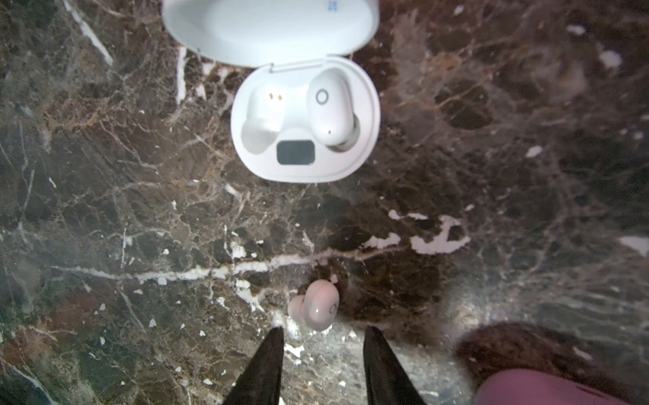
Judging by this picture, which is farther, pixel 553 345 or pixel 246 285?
pixel 246 285

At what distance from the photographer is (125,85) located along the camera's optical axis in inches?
5.18

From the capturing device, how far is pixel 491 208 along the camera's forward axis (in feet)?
0.28

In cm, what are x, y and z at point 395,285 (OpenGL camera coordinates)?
(3.2, -3.1, -10.0)

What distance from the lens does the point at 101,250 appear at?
0.17 metres

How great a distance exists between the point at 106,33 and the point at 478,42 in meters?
0.19

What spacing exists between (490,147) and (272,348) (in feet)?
0.33

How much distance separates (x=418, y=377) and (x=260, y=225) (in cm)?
10.0

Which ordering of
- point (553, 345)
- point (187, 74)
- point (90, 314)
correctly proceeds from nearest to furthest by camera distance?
point (553, 345), point (187, 74), point (90, 314)

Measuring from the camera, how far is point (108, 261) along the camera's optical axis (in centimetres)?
16.5

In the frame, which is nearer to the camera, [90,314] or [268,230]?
[268,230]

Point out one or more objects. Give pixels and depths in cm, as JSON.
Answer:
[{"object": "brown marble-pattern desk", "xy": [105, 210], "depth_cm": 15.6}]

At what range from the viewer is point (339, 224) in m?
0.10

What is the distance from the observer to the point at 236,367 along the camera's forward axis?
0.460ft

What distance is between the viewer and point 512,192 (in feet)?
0.27

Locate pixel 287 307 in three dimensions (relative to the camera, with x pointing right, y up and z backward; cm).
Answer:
(-1.8, -4.8, -12.0)

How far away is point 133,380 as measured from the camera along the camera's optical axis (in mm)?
180

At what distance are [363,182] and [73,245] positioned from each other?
0.23m
